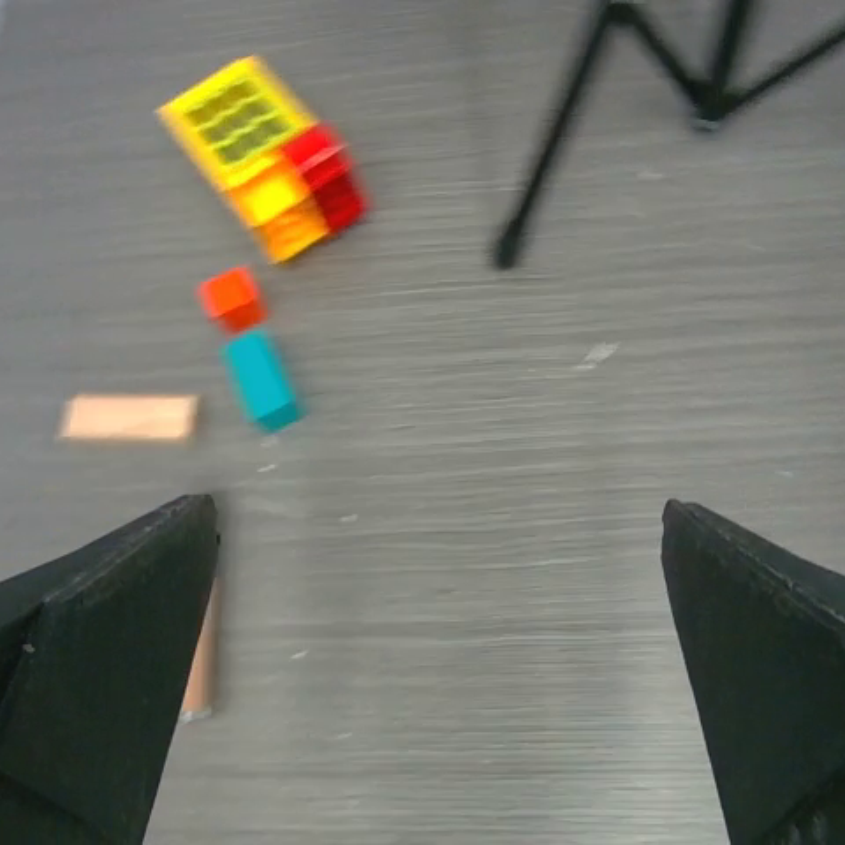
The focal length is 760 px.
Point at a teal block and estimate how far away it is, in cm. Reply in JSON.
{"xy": [261, 382], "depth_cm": 41.0}
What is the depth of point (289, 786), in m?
0.362
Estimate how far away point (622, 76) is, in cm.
48.3
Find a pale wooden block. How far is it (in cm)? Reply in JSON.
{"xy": [106, 418], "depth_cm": 42.6}
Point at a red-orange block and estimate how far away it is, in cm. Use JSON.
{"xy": [229, 298], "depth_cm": 43.0}
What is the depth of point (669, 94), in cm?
47.4
